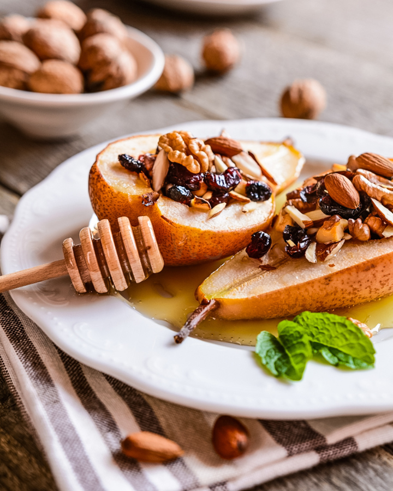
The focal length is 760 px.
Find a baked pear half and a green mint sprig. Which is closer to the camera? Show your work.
Baked pear half: at (192, 190), depth ≈ 34.1 cm
Green mint sprig: at (314, 342), depth ≈ 29.9 cm
Comparison: 29.9 < 34.1
Closer: green mint sprig
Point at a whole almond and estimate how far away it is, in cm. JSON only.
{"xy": [150, 447], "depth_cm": 27.2}
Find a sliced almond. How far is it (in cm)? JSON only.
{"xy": [160, 170], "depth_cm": 34.2}
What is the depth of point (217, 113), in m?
0.497
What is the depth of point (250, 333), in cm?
32.0
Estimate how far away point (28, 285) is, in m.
0.319
